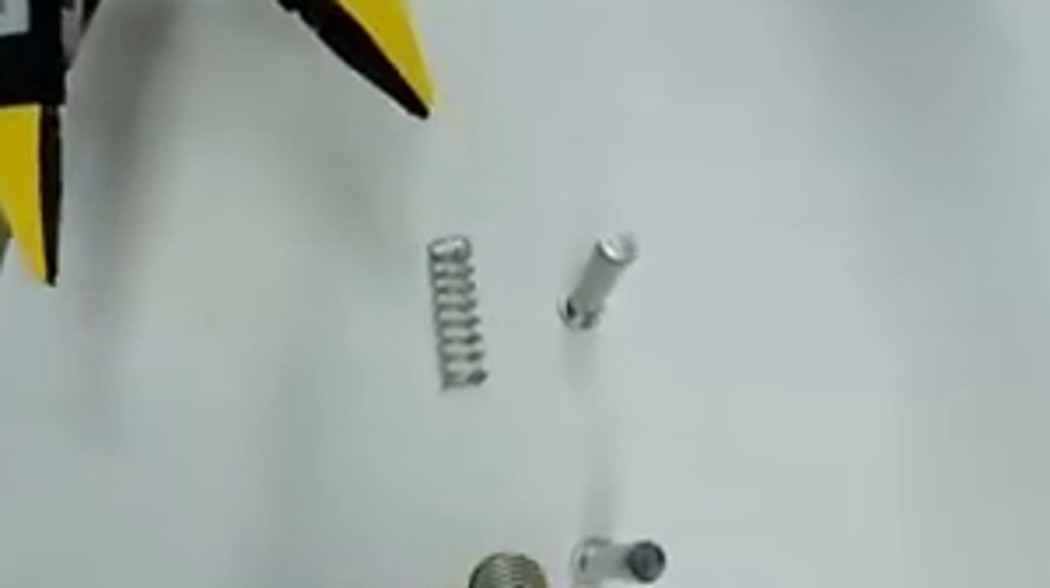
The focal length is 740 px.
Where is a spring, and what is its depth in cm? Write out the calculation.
Position in the image: (460, 327)
Edge pixels: (449, 238), (464, 388)
Apparent size = sqrt((464 - 449)**2 + (388 - 238)**2) = 151 px
True size ~ 5.4 cm
Depth = focal length * true size / apparent size = 740 * 5.4 / 151 = 26.5 cm
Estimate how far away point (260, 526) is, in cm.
22.5
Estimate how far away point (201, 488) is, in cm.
22.8
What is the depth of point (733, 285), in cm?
27.3
